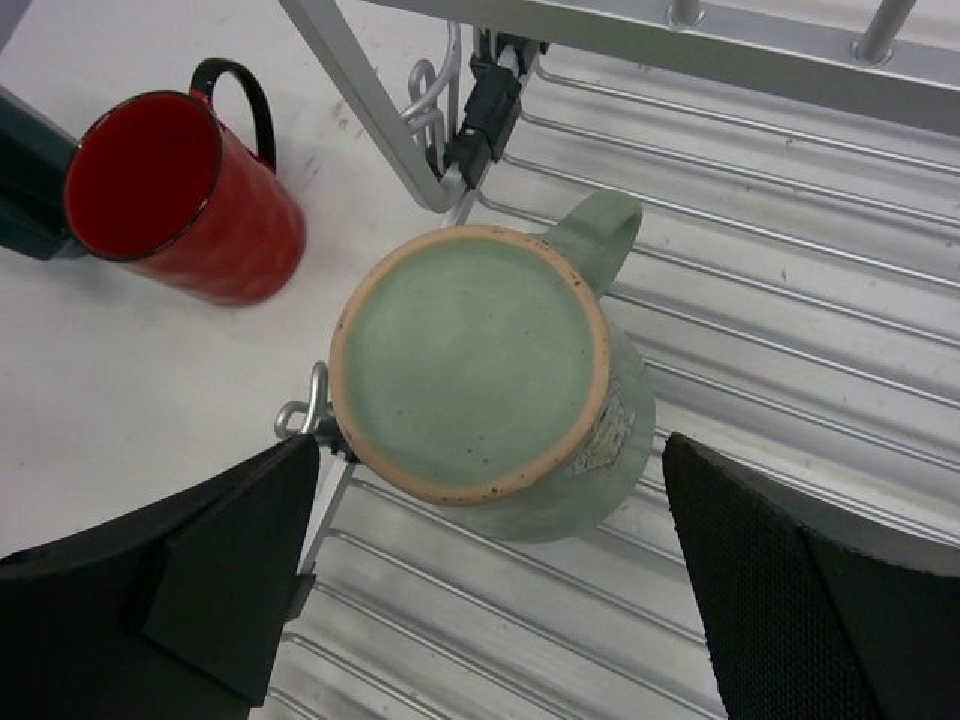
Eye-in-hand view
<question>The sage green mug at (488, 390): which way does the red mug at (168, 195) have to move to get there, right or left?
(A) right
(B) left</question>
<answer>(A)</answer>
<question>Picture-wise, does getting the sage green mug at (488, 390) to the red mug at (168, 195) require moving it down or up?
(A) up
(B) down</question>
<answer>(A)</answer>
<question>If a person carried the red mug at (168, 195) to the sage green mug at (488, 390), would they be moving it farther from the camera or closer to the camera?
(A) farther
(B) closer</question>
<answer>(B)</answer>
